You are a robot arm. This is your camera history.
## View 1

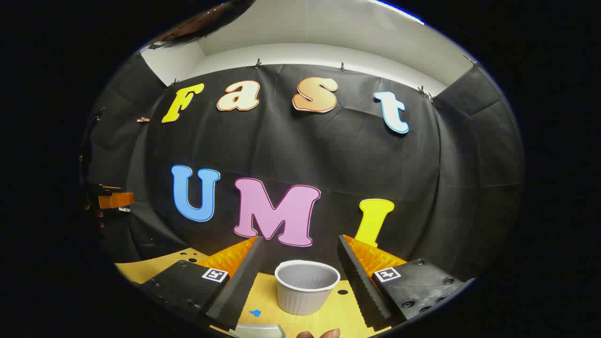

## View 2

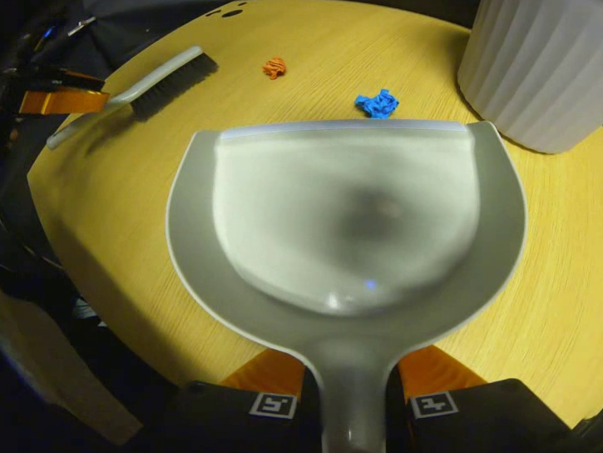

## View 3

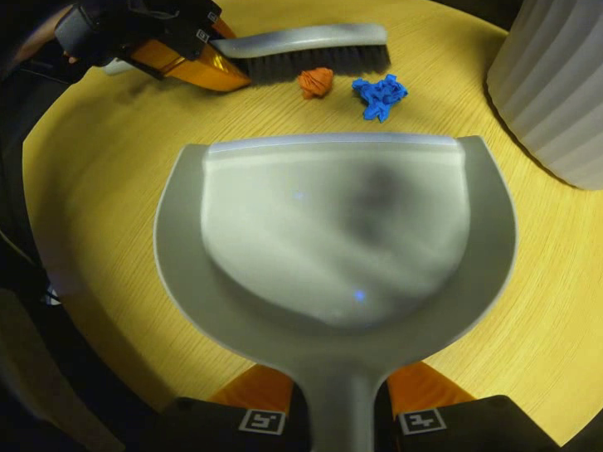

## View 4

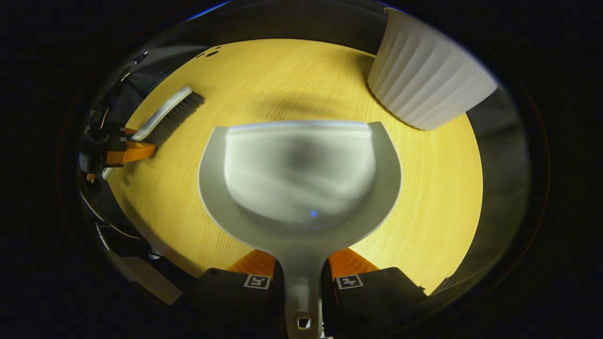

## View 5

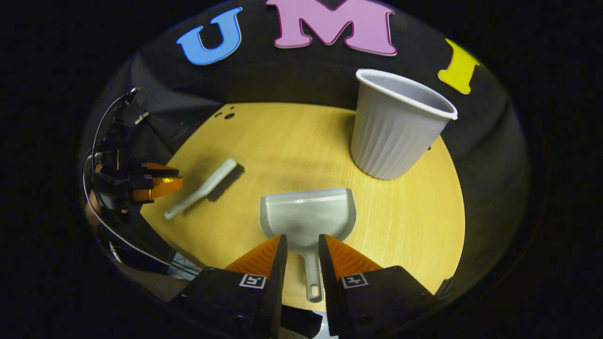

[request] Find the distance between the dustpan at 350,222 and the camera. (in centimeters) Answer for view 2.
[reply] ~15.9 centimetres
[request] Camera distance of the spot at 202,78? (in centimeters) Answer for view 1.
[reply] ~72.4 centimetres
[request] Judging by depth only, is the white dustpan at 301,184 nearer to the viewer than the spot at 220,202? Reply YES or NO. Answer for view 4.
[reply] NO
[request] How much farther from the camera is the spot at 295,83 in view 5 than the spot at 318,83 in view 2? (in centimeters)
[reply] 18.6 centimetres
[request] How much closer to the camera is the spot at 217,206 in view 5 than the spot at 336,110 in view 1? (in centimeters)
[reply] 34.4 centimetres
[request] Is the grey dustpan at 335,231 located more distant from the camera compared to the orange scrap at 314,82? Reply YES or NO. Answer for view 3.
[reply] NO
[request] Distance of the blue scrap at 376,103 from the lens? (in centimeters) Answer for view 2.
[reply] ~24.0 centimetres
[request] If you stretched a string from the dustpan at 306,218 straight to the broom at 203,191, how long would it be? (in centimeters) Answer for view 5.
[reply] ~24.2 centimetres
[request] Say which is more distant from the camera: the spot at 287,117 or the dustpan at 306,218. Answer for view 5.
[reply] the spot at 287,117
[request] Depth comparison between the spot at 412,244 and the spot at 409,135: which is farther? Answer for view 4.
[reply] the spot at 409,135
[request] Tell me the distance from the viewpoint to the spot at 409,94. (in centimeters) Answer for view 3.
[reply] ~20.5 centimetres
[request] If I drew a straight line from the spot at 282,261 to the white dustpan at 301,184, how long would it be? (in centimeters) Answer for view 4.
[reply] ~9.1 centimetres
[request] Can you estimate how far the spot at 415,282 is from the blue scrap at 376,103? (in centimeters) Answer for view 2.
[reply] ~20.7 centimetres
